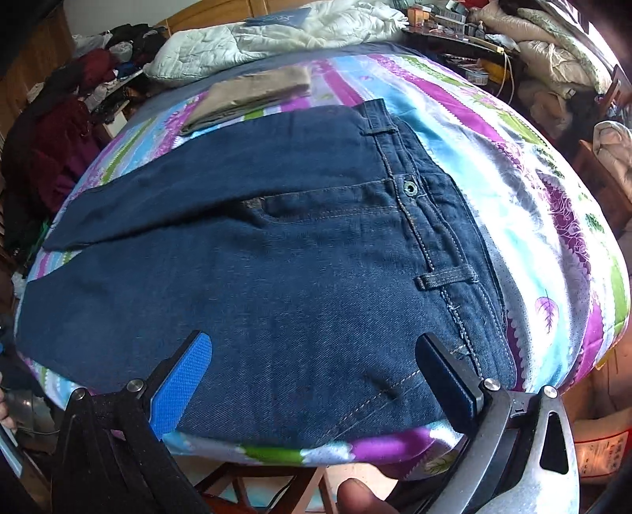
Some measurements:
How far does the jeans at column 276, row 276 lie from the point of view of this shot (centimeters)? Just the number.
Answer: 20.4
If I'm looking through this camera, how far away is the point at column 160, row 121 (centimeters)? Just the number.
Answer: 56.2
please estimate depth for the point at column 391, row 460
Report lengths in centimeters. Just the number.
Answer: 12.5
I need to know which of the point at column 325, row 370 and the point at column 118, row 246 is farther from the camera.
Answer: point at column 118, row 246
